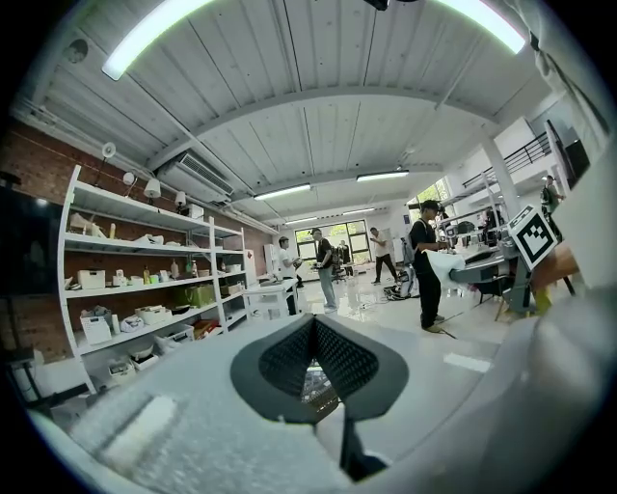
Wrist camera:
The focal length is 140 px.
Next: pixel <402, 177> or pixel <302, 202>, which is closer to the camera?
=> pixel <402, 177>
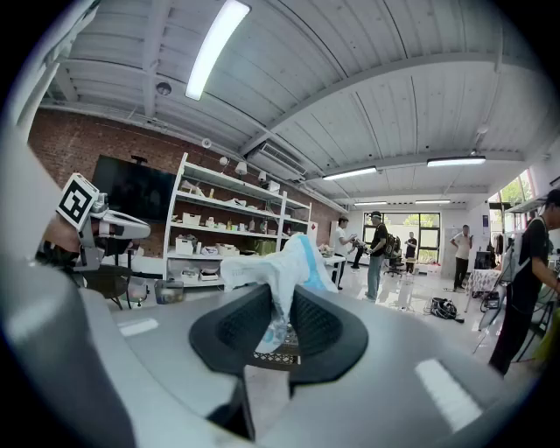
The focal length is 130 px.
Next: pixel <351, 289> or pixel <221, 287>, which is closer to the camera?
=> pixel <221, 287>
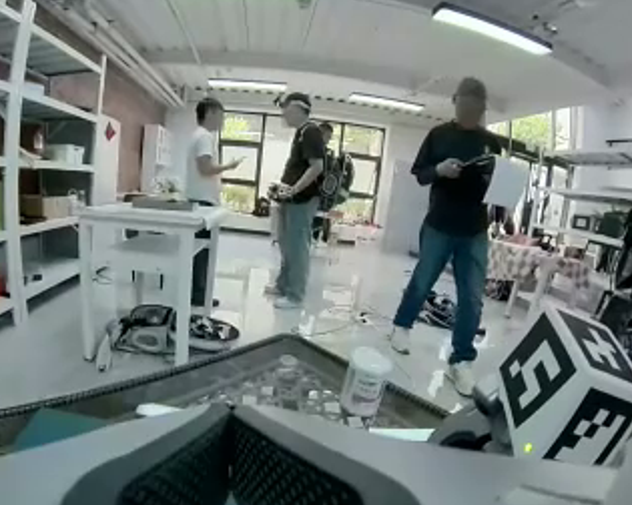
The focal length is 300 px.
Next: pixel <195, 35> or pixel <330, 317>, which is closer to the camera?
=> pixel <330, 317>
